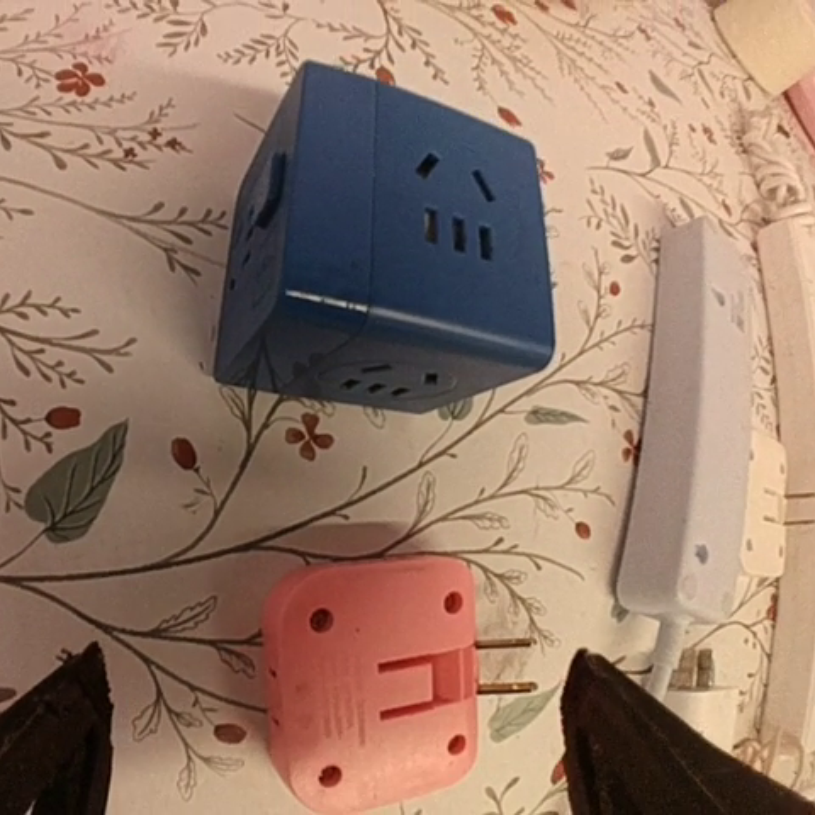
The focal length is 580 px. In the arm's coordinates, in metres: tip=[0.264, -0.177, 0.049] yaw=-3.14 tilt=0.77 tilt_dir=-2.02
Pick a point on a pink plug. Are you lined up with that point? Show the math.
Pink plug: pixel (370, 646)
Going straight down, the gripper lands at: (283, 659)
Error right in the picture ≈ 0.021 m
Error up in the picture ≈ 0.002 m
Picture right, in the arm's axes = (cos(yaw), sin(yaw)) = (cos(-3.14), sin(-3.14)) = (-1.000, -0.002)
Picture up, in the arm's axes = (-sin(yaw), cos(yaw)) = (0.002, -1.000)
Move = error right × picture right + error up × picture up = 0.021 × (-1.000, -0.002) + 0.002 × (0.002, -1.000) = (-0.021, -0.002) m
Goal = tip + move = (0.264, -0.177) + (-0.021, -0.002) = (0.243, -0.179) m
Length of the move = √((-0.021)² + (-0.002)²) = 0.021 m
Lined up (within 0.02 m)? 0.021 ≥ 0.02, so no
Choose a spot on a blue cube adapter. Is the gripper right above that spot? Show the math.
Blue cube adapter: pixel (391, 270)
Going straight down, the gripper lands at: (283, 659)
Error right in the picture ≈ 0.004 m
Error up in the picture ≈ 0.074 m
Picture right, in the arm's axes = (cos(yaw), sin(yaw)) = (cos(-3.14), sin(-3.14)) = (-1.000, -0.002)
Picture up, in the arm's axes = (-sin(yaw), cos(yaw)) = (0.002, -1.000)
Move = error right × picture right + error up × picture up = 0.004 × (-1.000, -0.002) + 0.074 × (0.002, -1.000) = (-0.004, -0.074) m
Goal = tip + move = (0.264, -0.177) + (-0.004, -0.074) = (0.260, -0.251) m
Length of the move = √((-0.004)² + (-0.074)²) = 0.074 m
Lined up (within 0.02 m)? 0.074 ≥ 0.02, so no
